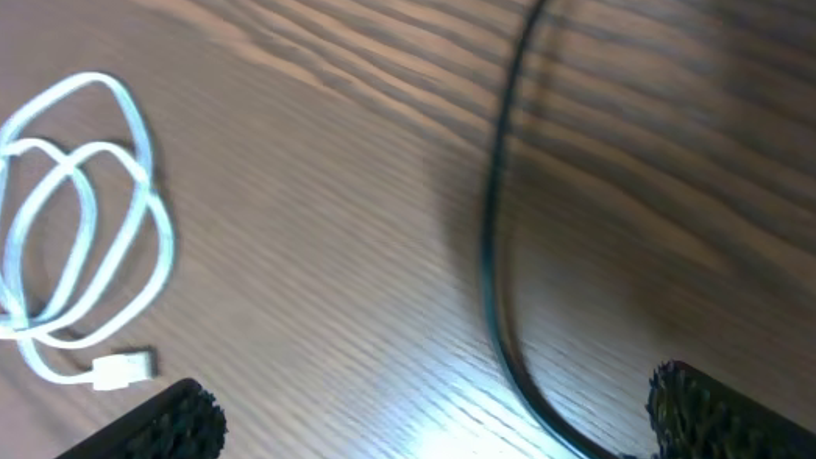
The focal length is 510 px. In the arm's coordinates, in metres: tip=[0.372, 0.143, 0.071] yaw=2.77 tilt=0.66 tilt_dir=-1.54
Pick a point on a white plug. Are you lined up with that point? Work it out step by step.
White plug: at (119, 370)
Going straight down, the gripper lands at: (493, 353)
Offset right in the picture ≈ -0.162 m
Offset up in the picture ≈ -0.015 m
Picture right, in the arm's axes = (cos(yaw), sin(yaw)) = (cos(2.77), sin(2.77)) = (-0.932, 0.363)
Picture up, in the arm's axes = (-sin(yaw), cos(yaw)) = (-0.363, -0.932)
Move = offset right * picture right + offset up * picture up = -0.162 * (-0.932, 0.363) + (-0.015) * (-0.363, -0.932) = (0.156, -0.045) m
Goal = tip + move = (0.372, 0.143) + (0.156, -0.045) = (0.528, 0.098) m
Length of the move = sqrt(0.156^2 + (-0.045)^2) = 0.162 m
Lined up (within 0.02 m)? 0.162 >= 0.02, so no
